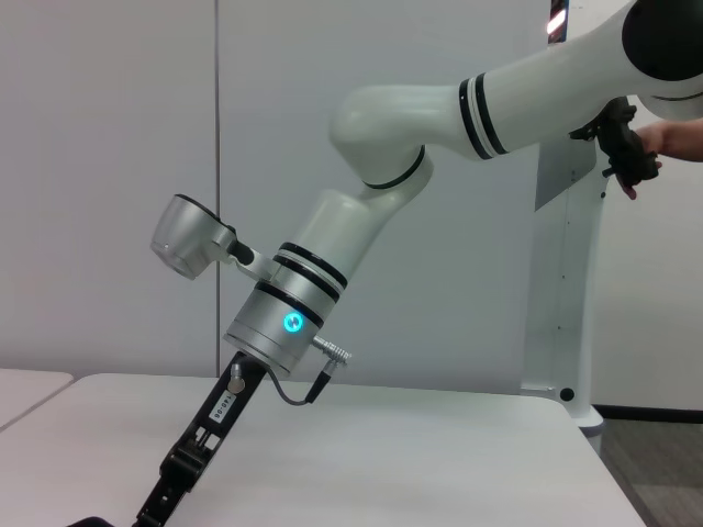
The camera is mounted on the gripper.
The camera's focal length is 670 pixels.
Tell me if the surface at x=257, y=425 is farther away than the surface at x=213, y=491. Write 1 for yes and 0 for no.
1

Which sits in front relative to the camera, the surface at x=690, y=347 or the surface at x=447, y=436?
surface at x=447, y=436

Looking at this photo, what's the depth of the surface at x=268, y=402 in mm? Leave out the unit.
752

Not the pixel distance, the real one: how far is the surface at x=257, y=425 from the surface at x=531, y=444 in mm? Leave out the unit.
272

